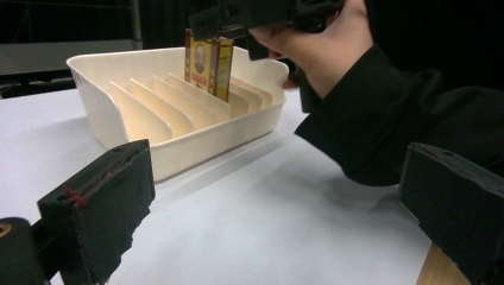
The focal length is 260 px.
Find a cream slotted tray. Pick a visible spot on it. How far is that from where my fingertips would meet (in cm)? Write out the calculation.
Where the fingertips would meet: pixel (274, 159), depth: about 11.4 cm
Cream slotted tray: pixel (142, 103), depth: about 26.0 cm
Forward = object depth - fingertip depth = 26.0 - 11.4 = 14.6 cm
Right of the fingertips: about -12.1 cm
Down from the fingertips: about -4.7 cm
Total distance = sqrt(forward^2 + right^2 + down^2) = sqrt(14.6^2 + (-12.1)^2 + (-4.7)^2) = 19.5 cm
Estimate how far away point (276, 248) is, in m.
0.214
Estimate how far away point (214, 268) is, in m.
0.191
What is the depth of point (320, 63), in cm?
20.9
